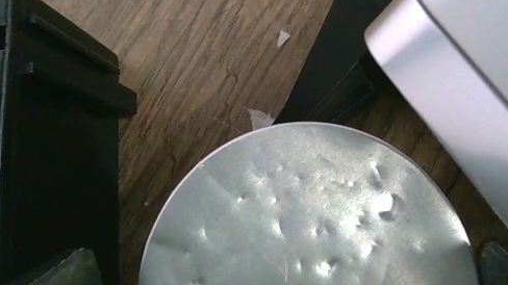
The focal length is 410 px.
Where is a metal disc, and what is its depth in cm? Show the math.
Location: (306, 249)
Opposite edges: (147, 245), (469, 246)
Size in pixels = sqrt((469 - 147)**2 + (246 - 245)**2) = 322 px
True size ~ 8.0 cm
Distance from the camera = focal length * true size / size in pixels = 410 * 8.0 / 322 = 10.2 cm
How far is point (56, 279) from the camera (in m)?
0.08
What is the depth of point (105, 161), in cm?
16.7
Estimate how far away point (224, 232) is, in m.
0.10
